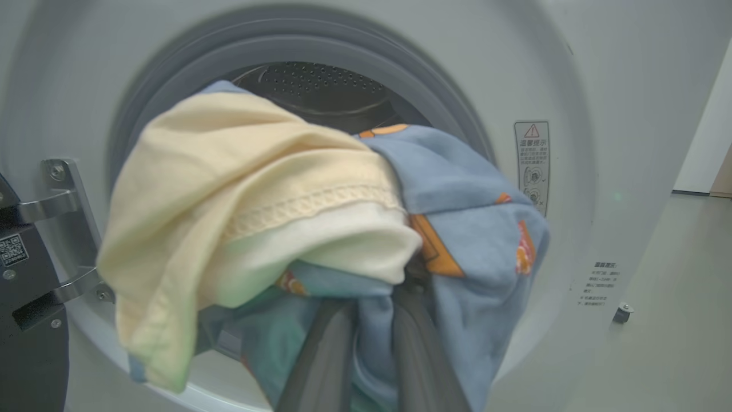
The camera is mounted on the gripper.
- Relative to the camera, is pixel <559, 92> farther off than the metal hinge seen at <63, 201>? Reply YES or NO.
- NO
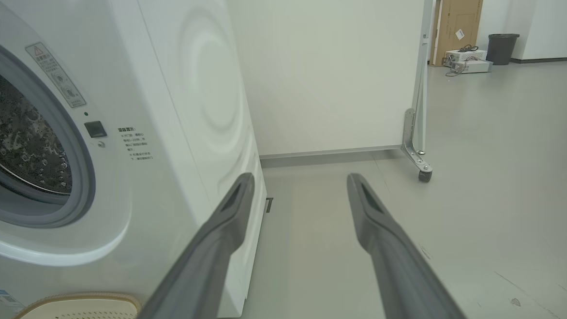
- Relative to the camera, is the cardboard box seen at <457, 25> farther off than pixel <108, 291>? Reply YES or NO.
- YES
